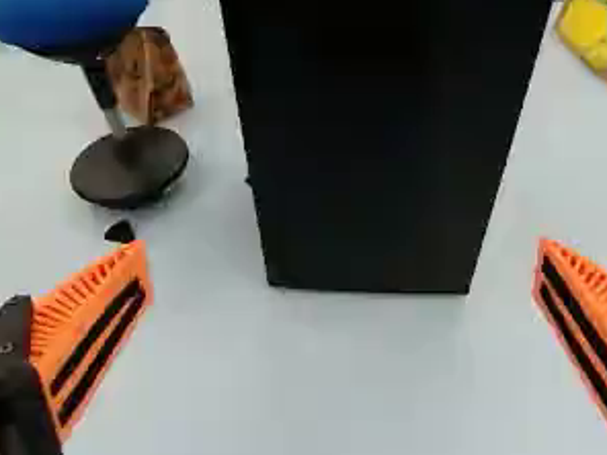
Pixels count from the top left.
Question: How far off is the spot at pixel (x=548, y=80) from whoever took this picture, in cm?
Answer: ~159.7 centimeters

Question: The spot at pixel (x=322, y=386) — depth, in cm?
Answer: ~99.8 centimeters

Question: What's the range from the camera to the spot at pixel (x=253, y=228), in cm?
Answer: ~126.3 centimeters

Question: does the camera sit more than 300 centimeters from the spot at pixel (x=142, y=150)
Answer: no

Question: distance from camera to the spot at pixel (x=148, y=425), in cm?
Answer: ~98.0 centimeters

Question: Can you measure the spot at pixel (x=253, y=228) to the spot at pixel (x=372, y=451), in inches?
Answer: ~22.5 inches

